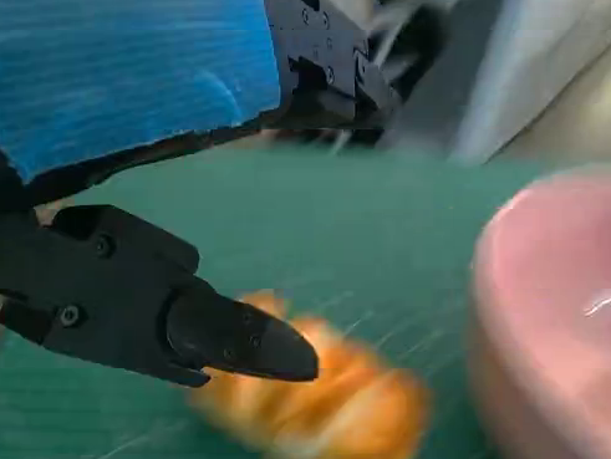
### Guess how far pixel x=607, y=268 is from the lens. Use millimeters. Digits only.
267

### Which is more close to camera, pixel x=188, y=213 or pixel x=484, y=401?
pixel x=484, y=401

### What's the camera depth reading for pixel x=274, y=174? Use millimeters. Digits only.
389

